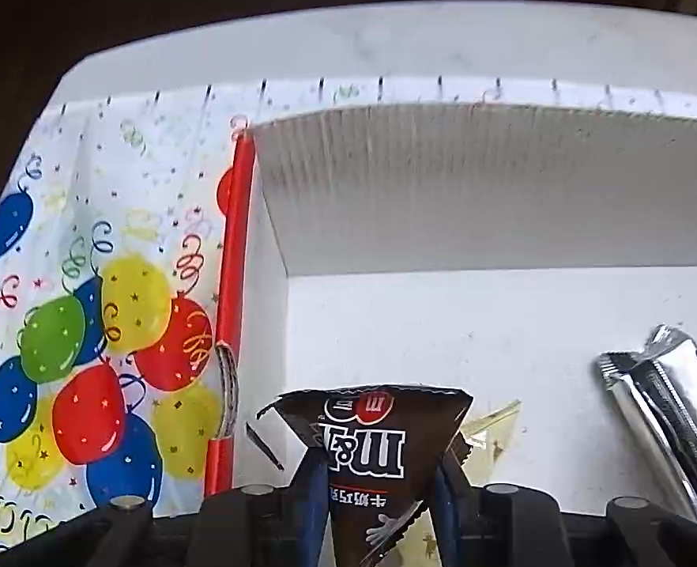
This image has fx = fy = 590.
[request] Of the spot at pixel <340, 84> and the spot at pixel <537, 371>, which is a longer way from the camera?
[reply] The spot at pixel <340, 84>.
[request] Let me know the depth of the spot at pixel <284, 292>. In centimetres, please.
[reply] Roughly 29.2 centimeters.
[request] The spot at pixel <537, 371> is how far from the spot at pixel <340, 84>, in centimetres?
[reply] Roughly 22.5 centimeters.
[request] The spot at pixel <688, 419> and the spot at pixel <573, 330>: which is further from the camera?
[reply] The spot at pixel <573, 330>.
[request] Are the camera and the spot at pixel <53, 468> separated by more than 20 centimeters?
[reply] Yes.
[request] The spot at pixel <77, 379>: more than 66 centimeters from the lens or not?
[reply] No.
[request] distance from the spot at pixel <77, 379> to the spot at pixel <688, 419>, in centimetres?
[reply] Roughly 30.3 centimeters.
